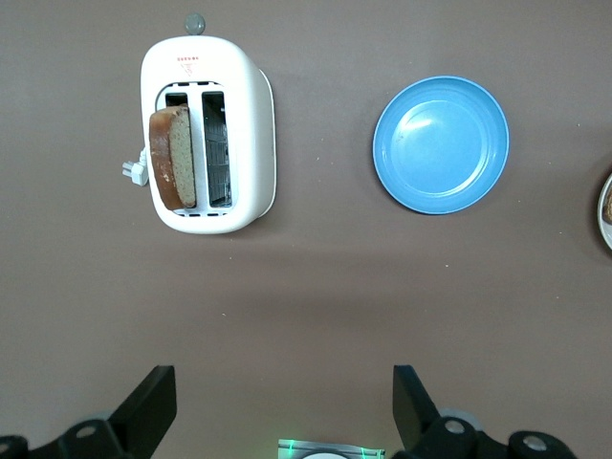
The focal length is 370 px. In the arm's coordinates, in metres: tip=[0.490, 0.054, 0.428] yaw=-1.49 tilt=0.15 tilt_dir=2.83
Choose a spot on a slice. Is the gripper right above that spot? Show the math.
Slice: pixel (168, 123)
Going straight down, the gripper lands at: (317, 212)
Error right in the image ≈ -0.133 m
Error up in the image ≈ 0.125 m
Image right, in the arm's axes = (cos(yaw), sin(yaw)) = (cos(-1.49), sin(-1.49)) = (0.081, -0.997)
Image up, in the arm's axes = (-sin(yaw), cos(yaw)) = (0.997, 0.081)
Move = error right × image right + error up × image up = -0.133 × (0.081, -0.997) + 0.125 × (0.997, 0.081) = (0.114, 0.143) m
Target = tip + move = (0.490, 0.054) + (0.114, 0.143) = (0.604, 0.197) m
Length of the move = √(0.114² + 0.143²) = 0.183 m
Lined up (within 0.02 m)? 0.183 ≥ 0.02, so no
